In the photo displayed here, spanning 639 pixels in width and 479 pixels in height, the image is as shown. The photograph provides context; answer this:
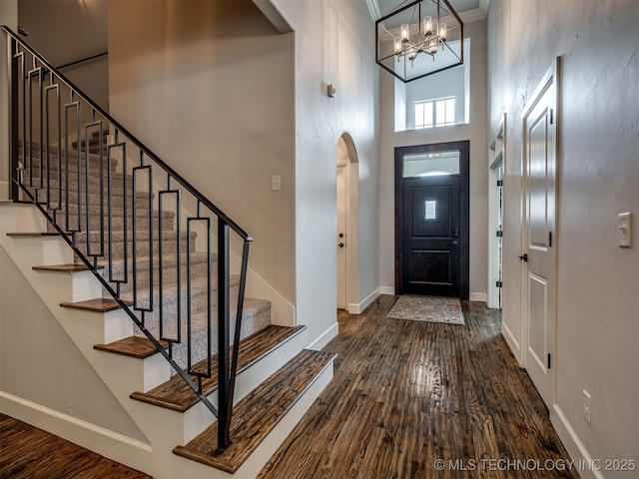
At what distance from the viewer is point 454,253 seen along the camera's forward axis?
5324 millimetres

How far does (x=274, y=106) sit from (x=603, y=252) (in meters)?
2.30

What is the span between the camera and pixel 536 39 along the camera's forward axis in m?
2.25

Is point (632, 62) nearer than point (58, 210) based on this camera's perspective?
Yes

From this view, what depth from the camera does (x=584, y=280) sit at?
1533 mm

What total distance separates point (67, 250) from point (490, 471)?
2566 millimetres

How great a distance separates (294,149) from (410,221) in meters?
3.53

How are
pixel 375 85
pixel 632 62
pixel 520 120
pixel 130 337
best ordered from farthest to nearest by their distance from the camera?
pixel 375 85 > pixel 520 120 > pixel 130 337 > pixel 632 62

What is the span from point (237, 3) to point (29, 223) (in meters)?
2.28

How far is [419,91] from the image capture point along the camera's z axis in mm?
5852

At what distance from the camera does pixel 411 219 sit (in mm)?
5574

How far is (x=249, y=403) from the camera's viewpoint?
1.85m

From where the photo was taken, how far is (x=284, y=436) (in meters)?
1.79

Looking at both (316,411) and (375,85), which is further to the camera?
(375,85)

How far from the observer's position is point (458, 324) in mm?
3902

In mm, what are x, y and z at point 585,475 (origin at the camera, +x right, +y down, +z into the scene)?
(1209, 1073, 1470)

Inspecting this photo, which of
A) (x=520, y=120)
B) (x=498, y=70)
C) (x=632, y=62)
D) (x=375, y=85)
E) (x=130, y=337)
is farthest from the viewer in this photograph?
(x=375, y=85)

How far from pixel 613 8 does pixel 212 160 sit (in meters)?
2.62

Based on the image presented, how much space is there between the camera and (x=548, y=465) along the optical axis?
1.61m

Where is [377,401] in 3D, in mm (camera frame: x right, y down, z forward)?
(396, 1100, 2193)

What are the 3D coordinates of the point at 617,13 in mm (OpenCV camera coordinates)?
(1161, -881, 1260)

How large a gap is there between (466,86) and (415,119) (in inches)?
37.1

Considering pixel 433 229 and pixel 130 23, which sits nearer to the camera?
pixel 130 23
